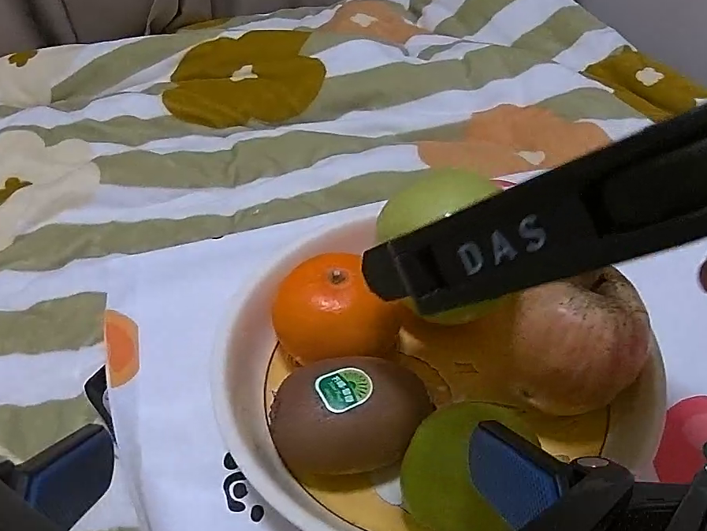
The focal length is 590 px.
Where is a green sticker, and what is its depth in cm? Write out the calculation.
Position in the image: (341, 389)
Endpoints: (319, 398), (371, 381)
Apparent size = sqrt((371 - 319)**2 + (398 - 381)**2) = 55 px
True size ~ 2.0 cm
Depth = focal length * true size / apparent size = 590 * 2.0 / 55 = 21.5 cm
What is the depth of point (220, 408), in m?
0.23
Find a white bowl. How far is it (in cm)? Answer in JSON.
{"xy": [245, 346], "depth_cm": 26.5}
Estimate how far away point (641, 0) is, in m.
1.07
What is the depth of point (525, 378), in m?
0.22
